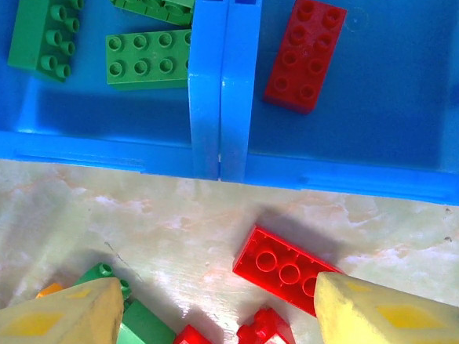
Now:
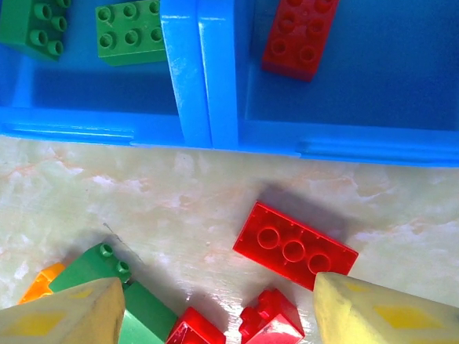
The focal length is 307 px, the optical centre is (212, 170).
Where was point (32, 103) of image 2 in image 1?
[37, 125]
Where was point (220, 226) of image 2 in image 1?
[219, 247]
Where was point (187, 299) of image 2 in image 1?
[184, 317]
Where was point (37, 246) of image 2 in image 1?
[36, 263]
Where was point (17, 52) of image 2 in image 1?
[25, 74]
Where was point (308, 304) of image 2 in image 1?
[301, 321]
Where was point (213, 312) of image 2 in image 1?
[209, 329]
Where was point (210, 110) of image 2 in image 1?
[223, 151]
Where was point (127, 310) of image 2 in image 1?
[128, 328]
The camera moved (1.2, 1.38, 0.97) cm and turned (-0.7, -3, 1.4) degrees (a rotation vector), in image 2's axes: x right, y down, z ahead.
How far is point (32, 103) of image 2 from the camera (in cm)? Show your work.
Match in image 1: (37, 125)
Lens distortion: small
With the camera's turn undone = (37, 125) rotated by (0.7, 3, -1.4) degrees = (56, 126)
Parallax in x = 56 − 32 = 24 px
Pixels from centre = 56 − 212 = -156 px
Depth = (focal length × move right − pixels from centre × move ahead) ÷ parallax = (307 × 1.2 − (-156) × 0.97) ÷ 24 = (368.4 − (-151.32)) ÷ 24 = 519.72 ÷ 24 = 21.7 cm
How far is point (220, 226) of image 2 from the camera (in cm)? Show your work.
Match in image 1: (219, 247)
Lens distortion: small
With the camera's turn undone = (219, 247) rotated by (0.7, 3, -1.4) degrees = (237, 243)
Parallax in x = 237 − 220 = 17 px
Pixels from centre = 237 − 212 = 25 px
Depth = (focal length × move right − pixels from centre × move ahead) ÷ parallax = (307 × 1.2 − 25 × 0.97) ÷ 17 = (368.4 − 24.25) ÷ 17 = 344.15 ÷ 17 = 20.2 cm
